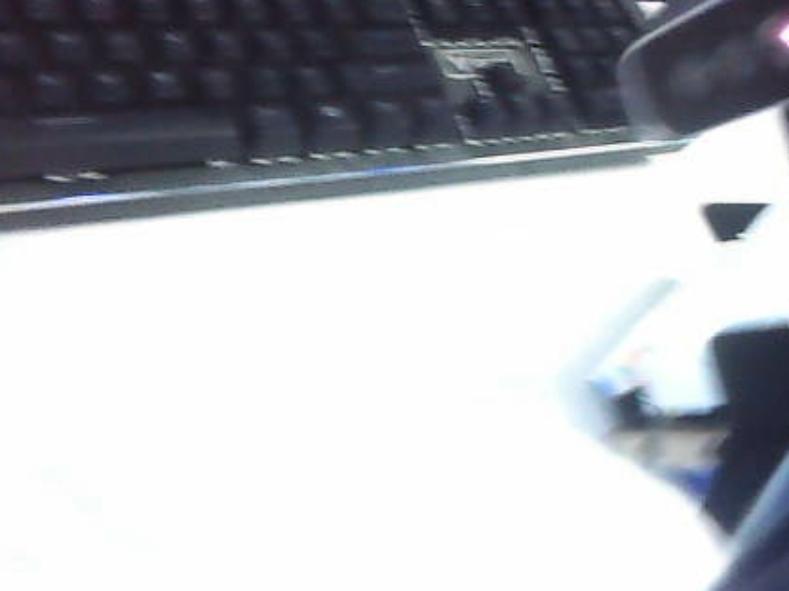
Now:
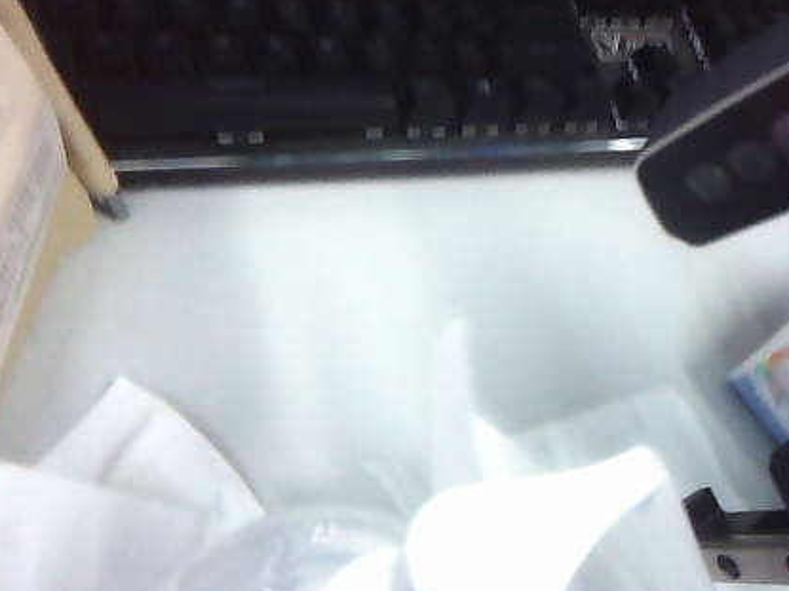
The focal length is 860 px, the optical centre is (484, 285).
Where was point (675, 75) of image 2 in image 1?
[522, 89]
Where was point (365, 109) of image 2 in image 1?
[205, 140]
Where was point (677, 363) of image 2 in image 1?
[537, 371]
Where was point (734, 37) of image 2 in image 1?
[577, 51]
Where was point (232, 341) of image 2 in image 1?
[75, 386]
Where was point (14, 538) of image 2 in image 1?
out of view
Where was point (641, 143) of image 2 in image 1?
[491, 159]
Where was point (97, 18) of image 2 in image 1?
out of view
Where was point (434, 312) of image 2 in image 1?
[291, 340]
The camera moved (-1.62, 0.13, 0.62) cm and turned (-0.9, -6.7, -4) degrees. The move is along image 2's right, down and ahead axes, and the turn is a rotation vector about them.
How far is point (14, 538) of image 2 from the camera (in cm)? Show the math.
In image 1: out of view, so can't triangulate
Depth: about 19.9 cm
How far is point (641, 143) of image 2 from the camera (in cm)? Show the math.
In image 1: (491, 159)
Lens distortion: small
Without the rotation = (491, 159) rotated by (0.9, 6.7, 4) degrees = (602, 148)
Parallax in x = 602 - 641 = -39 px
Pixels from centre = 602 - 484 = 118 px
Depth = (focal length * move right - pixels from centre * move ahead) / parallax = (860 * (-1.62) - 118 * 0.62) / (-39) = (-1393.2 - 73.16) / (-39) = -1466.36 / (-39) = 37.6 cm
